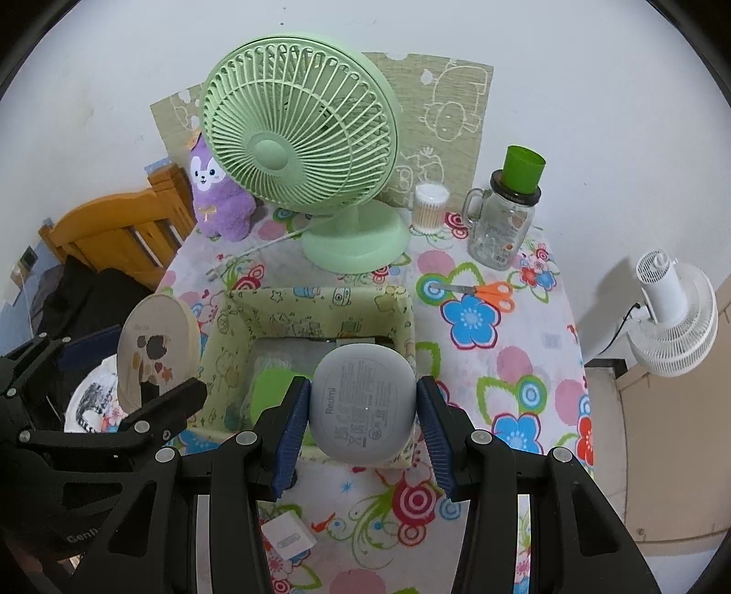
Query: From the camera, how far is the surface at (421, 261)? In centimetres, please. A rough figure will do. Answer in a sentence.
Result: Its depth is about 41 cm.
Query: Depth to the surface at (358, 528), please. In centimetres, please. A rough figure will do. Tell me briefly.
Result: 22 cm.
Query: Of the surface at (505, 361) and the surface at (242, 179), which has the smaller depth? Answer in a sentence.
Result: The nearer one is the surface at (242, 179).
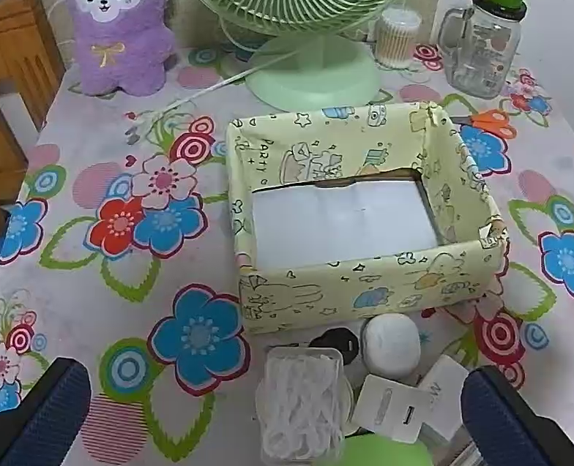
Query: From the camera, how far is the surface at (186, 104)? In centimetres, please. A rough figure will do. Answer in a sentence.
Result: Its depth is about 52 cm.
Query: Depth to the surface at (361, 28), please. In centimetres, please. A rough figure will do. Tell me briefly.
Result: 60 cm.
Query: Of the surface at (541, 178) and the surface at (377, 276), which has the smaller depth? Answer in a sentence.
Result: The nearer one is the surface at (377, 276).
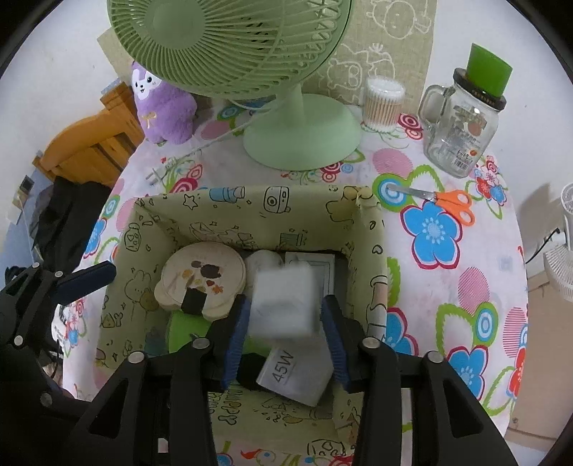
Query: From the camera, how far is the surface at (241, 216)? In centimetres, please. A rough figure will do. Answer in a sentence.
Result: Its depth is about 16 cm.
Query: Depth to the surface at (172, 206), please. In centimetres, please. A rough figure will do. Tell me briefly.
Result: 16 cm.
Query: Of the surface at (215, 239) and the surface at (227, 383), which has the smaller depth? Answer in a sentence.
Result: The nearer one is the surface at (227, 383).
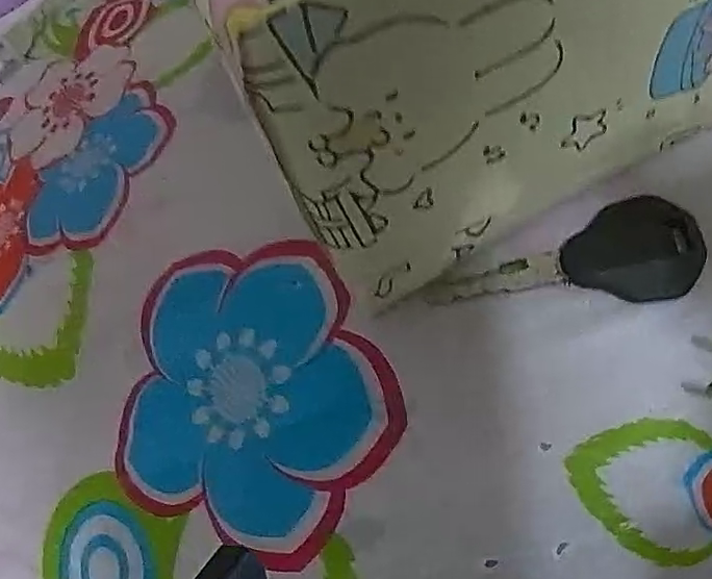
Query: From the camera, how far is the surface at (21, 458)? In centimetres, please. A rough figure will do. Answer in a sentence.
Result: Its depth is about 18 cm.
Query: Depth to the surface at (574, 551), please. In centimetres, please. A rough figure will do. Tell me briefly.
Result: 13 cm.
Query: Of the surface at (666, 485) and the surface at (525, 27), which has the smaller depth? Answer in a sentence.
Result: The nearer one is the surface at (525, 27).
